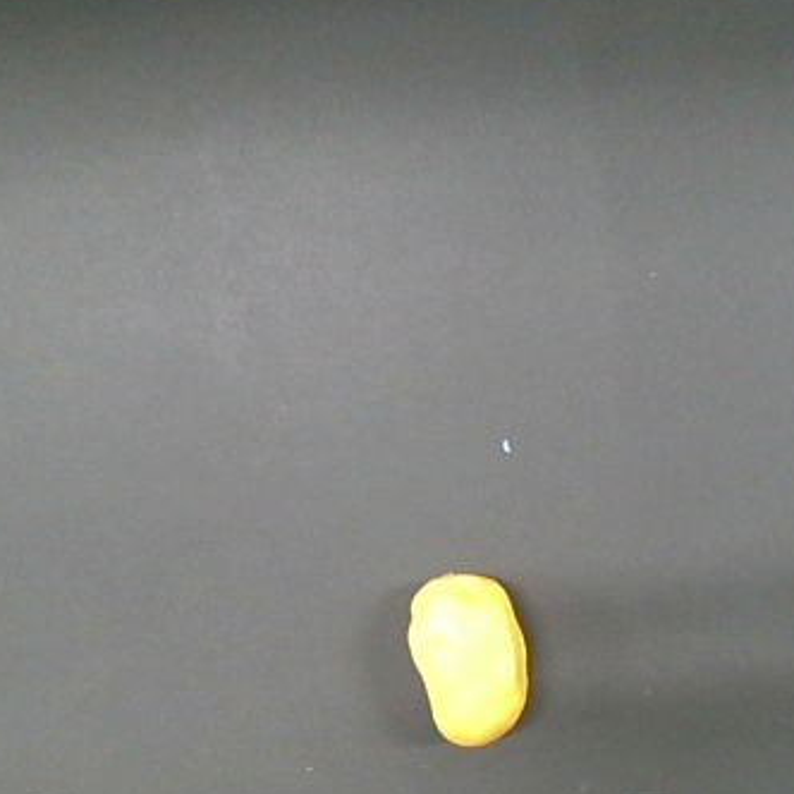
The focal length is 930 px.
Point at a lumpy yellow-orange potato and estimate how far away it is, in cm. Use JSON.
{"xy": [465, 630], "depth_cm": 49.0}
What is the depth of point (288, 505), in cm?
53.4
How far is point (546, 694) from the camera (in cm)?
54.1
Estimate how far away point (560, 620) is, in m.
0.535
